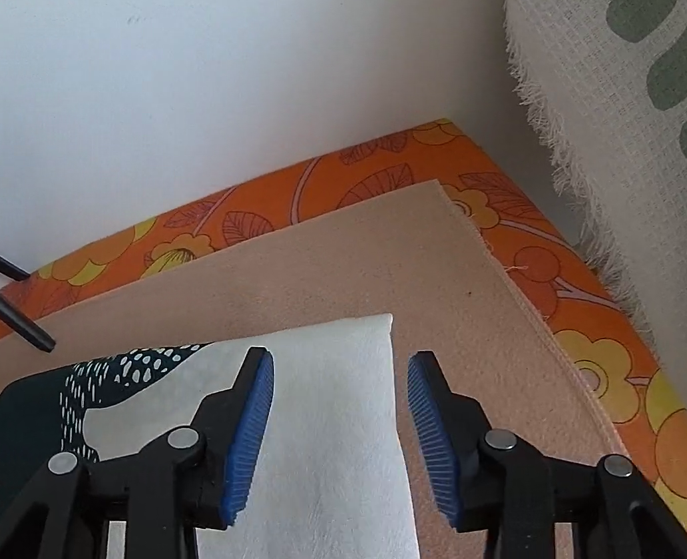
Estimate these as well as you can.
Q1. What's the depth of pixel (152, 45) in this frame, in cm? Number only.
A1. 25

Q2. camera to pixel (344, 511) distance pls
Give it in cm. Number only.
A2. 13

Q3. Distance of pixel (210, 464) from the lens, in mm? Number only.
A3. 74

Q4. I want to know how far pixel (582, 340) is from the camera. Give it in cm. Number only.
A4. 21

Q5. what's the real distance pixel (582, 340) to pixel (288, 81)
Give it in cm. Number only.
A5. 29

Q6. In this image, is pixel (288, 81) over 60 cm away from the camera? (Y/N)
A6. N

